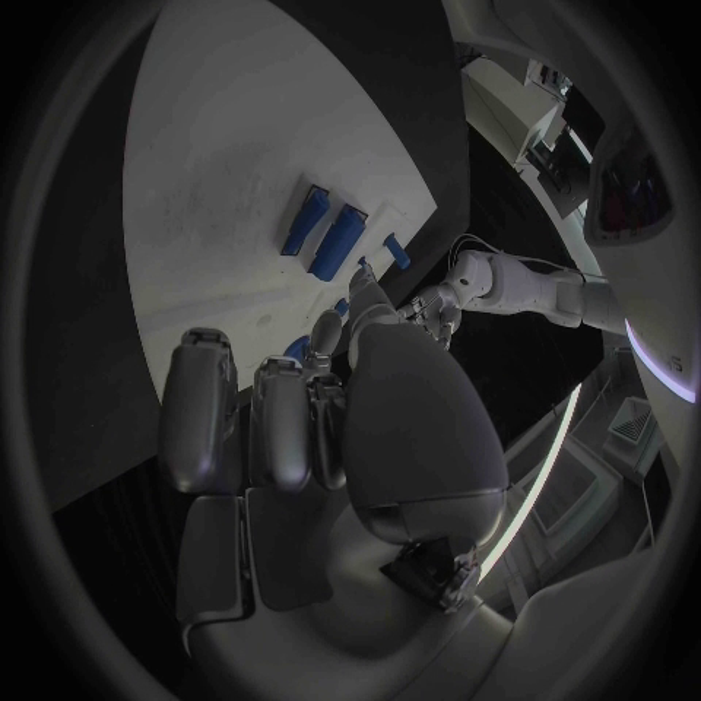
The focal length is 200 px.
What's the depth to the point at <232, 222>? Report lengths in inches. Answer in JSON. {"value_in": 4.6}
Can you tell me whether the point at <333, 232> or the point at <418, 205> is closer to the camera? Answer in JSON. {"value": "point at <333, 232>"}
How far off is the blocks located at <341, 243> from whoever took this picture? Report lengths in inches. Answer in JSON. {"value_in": 6.7}
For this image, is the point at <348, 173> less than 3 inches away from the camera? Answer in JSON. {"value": false}
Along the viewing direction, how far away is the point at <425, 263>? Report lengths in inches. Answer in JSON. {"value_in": 22.8}
